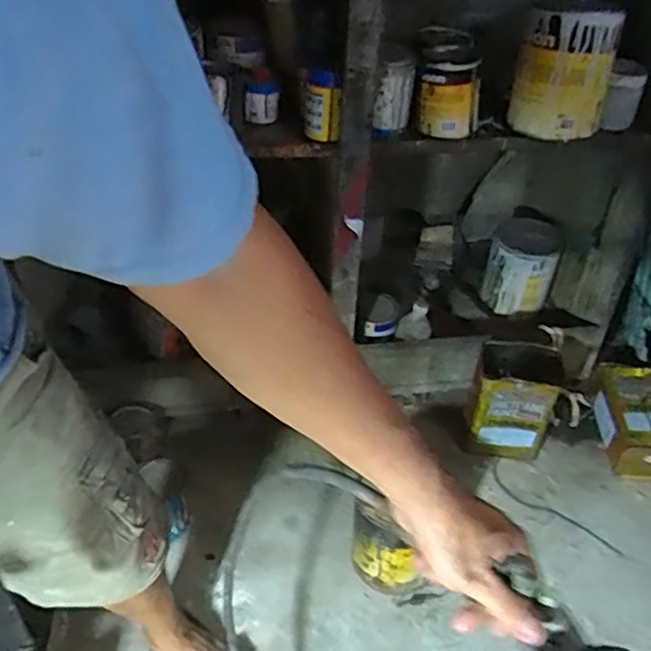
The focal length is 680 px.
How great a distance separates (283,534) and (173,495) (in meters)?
0.223

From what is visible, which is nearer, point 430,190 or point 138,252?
point 138,252

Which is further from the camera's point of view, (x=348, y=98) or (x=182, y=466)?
(x=182, y=466)

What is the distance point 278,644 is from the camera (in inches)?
46.31

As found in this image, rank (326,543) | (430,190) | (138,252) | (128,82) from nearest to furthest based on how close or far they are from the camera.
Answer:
(128,82) < (138,252) < (326,543) < (430,190)

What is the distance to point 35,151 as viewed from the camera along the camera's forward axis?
0.233 m

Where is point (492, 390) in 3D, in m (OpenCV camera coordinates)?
(0.329, 0.127, 1.323)

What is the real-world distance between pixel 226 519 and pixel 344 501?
0.230 m

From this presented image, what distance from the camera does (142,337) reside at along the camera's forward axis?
4.592ft

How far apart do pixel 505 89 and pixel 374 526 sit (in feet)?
2.910

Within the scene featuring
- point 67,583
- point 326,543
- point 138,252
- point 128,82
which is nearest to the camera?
point 128,82

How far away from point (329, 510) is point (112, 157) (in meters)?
1.183

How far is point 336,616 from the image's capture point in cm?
120.7

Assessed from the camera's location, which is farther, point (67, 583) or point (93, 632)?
point (93, 632)

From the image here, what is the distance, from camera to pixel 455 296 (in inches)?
68.45

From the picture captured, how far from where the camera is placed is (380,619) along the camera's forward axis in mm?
1207

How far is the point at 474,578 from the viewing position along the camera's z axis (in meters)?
0.484

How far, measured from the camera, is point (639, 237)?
137.3 centimetres

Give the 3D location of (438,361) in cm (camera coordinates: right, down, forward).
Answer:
(25.5, 8.0, 152.1)

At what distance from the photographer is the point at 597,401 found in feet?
4.885

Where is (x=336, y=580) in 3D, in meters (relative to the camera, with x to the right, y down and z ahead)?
(0.021, 0.465, 1.252)

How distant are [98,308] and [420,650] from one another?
0.894m

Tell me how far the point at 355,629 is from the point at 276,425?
0.410 metres
